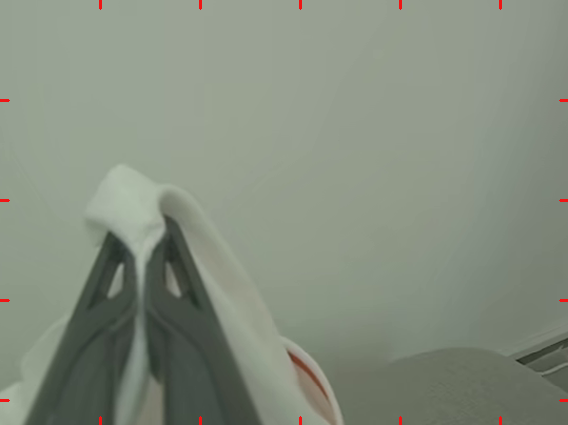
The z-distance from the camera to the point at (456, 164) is 68.1 centimeters.
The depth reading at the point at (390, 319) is 74.6 centimeters.
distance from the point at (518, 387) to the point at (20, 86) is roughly 54.6 centimeters
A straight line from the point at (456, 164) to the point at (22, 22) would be 53.2 centimeters long.
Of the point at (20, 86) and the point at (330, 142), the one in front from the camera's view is the point at (20, 86).
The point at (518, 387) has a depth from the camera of 58.5 centimeters.
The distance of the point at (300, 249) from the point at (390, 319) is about 23.2 centimeters.
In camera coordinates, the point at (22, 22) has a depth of 30.4 centimeters.
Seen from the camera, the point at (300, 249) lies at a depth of 57.3 centimeters.
